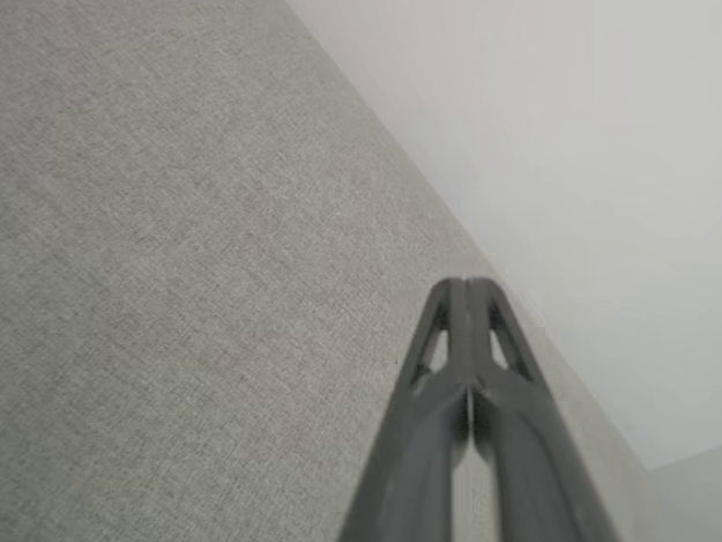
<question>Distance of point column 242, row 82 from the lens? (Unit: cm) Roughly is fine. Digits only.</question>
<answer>32</answer>
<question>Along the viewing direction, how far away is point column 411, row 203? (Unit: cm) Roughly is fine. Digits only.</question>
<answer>40</answer>
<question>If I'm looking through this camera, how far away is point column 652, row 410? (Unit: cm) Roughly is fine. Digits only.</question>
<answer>79</answer>
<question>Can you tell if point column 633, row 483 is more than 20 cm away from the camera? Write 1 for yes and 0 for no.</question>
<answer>1</answer>
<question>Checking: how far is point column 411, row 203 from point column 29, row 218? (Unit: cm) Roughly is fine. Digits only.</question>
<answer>25</answer>
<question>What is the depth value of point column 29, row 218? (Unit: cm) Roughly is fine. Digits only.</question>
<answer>20</answer>
